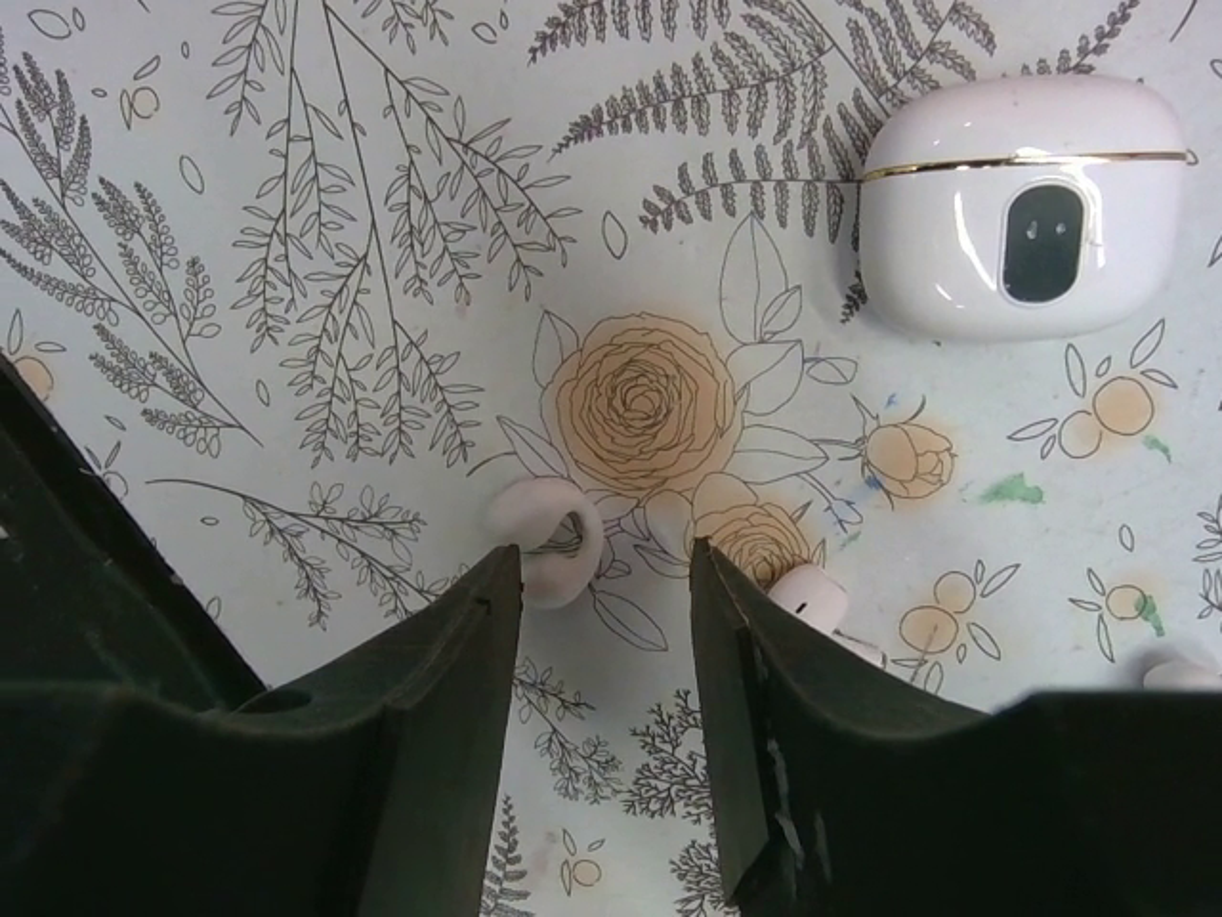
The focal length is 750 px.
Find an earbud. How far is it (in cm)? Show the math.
Position in the image: (531, 507)
Edges: (523, 481), (580, 592)
Apparent size = √((580 - 523)² + (592 - 481)²) = 125 px
Real size ≈ 2.8 cm
Depth = focal length × real size / apparent size = 750 × 2.8 / 125 = 16.8 cm
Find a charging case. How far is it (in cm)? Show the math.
Position in the image: (1020, 195)
Edges: (862, 207), (1179, 207)
Apparent size = 1179 - 862 = 317 px
Real size ≈ 5.2 cm
Depth = focal length × real size / apparent size = 750 × 5.2 / 317 = 12.3 cm
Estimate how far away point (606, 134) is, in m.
0.15
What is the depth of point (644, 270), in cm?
15.4
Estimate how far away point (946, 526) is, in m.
0.16
